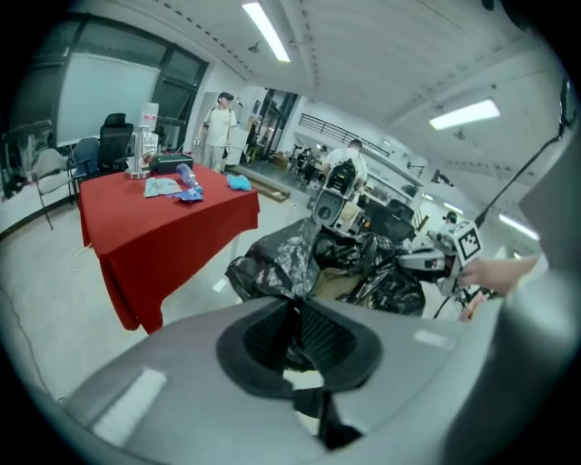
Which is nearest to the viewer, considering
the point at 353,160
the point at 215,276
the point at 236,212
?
the point at 236,212

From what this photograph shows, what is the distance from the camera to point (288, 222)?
2.480 meters

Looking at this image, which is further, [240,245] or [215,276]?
[240,245]

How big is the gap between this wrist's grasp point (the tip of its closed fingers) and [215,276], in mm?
1216

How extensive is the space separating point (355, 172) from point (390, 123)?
242.4cm

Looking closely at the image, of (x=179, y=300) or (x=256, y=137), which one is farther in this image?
(x=256, y=137)

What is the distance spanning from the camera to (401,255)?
0.262m

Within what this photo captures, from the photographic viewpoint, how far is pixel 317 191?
4.644 meters

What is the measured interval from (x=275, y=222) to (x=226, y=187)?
1576mm

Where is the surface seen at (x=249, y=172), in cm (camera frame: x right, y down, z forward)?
(-114.3, -154.3, 354.3)

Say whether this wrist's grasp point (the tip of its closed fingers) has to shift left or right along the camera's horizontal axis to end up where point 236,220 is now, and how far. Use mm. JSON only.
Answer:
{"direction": "left", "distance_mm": 310}

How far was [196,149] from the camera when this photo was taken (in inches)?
93.96

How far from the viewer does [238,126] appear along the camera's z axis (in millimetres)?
2974

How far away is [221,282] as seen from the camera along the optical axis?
104.2 centimetres

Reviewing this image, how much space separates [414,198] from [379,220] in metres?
2.434

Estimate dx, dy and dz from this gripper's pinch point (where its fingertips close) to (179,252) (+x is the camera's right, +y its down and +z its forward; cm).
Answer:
(-40.9, 3.7, 30.1)

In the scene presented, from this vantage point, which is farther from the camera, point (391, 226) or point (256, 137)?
point (256, 137)

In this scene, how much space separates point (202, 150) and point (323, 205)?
269.8cm

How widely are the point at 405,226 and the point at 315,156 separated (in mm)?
4651

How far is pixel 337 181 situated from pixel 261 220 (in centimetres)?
127.5

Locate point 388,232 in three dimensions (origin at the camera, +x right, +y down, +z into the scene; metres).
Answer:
(1.118, 0.057, 1.385)

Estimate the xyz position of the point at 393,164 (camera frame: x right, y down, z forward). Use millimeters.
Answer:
(2187, -1347, 2369)

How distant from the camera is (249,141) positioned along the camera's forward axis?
3.890 meters

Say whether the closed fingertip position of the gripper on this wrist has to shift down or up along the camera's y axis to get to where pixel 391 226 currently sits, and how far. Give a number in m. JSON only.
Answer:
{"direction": "up", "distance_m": 0.069}

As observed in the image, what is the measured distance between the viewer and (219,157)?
88.11 inches

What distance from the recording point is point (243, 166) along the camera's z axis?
380.8cm

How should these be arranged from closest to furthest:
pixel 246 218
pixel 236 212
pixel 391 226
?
pixel 236 212 → pixel 246 218 → pixel 391 226
